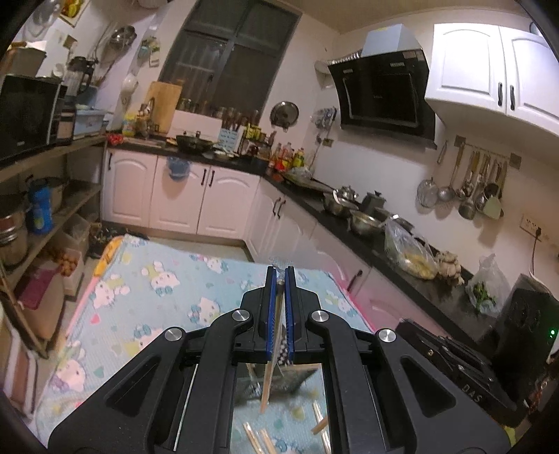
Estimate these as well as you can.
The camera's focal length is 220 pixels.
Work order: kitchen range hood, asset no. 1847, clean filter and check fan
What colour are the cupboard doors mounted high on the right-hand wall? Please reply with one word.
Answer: White
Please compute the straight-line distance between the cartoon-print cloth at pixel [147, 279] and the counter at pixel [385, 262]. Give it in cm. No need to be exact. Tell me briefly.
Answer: 70 centimeters
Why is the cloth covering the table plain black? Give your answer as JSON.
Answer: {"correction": "The cloth is not plain black; it is pale with small printed patterns."}
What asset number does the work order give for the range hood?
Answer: Asset no. 1847
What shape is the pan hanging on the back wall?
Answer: Round, with a handle
